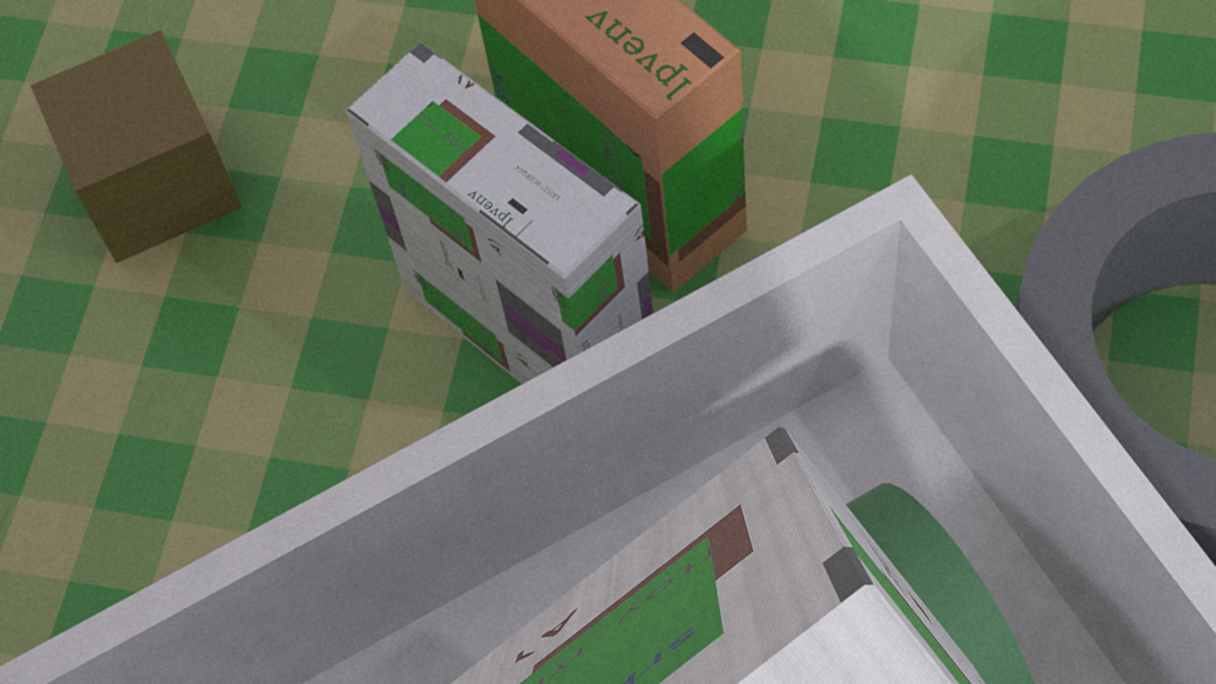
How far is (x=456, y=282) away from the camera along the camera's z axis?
0.55 meters

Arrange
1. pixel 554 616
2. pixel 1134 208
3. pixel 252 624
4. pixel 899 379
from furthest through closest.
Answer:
pixel 899 379 > pixel 1134 208 > pixel 252 624 > pixel 554 616

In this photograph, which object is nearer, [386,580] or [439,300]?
[386,580]

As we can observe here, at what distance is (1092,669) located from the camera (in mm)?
518

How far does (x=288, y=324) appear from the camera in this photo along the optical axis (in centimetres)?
58.5

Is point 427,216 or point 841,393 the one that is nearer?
point 427,216

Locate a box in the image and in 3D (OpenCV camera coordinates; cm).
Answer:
(634, 110), at (0.6, -5.6, 51.1)

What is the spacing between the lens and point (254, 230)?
0.60 m

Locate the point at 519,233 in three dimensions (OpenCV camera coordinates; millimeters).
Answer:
(-21, -25, 486)

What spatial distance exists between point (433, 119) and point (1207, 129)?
0.752 feet

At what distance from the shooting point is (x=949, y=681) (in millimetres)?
243

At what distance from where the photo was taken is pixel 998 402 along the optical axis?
19.65 inches

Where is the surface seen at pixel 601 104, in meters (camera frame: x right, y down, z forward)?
(-0.002, -0.059, 0.526)

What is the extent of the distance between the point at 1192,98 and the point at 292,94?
0.858 feet

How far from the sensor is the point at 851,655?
242 mm

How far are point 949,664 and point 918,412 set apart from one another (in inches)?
10.77

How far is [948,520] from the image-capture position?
0.54m

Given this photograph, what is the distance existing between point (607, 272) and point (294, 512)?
0.09m
